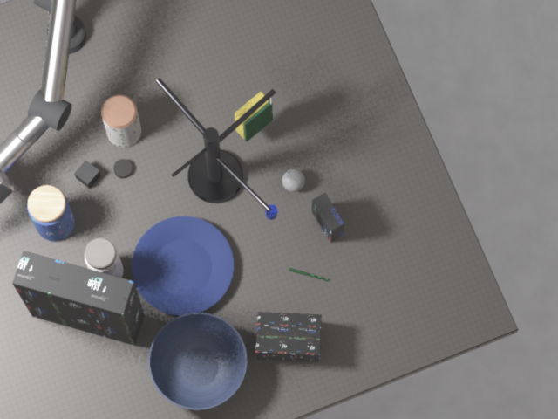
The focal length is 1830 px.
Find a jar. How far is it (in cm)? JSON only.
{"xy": [103, 257], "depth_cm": 328.3}
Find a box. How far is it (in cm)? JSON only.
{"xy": [79, 298], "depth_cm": 313.5}
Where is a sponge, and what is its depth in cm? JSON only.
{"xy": [255, 119], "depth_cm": 335.5}
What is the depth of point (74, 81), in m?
3.524
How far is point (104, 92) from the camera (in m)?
3.518
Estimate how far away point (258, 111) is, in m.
3.350
